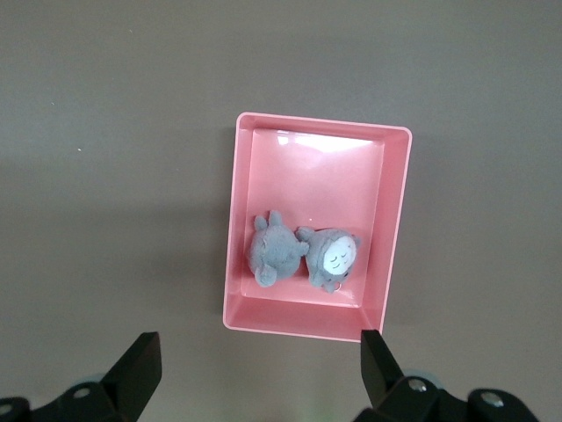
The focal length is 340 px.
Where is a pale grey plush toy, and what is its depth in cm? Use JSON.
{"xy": [332, 251], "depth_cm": 52.2}
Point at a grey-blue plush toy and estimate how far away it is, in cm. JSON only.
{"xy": [276, 251], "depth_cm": 52.7}
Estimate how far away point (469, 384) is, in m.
0.624
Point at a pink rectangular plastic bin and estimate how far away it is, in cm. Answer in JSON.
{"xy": [328, 173], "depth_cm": 57.1}
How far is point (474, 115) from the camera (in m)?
0.543
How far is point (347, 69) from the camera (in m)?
0.540
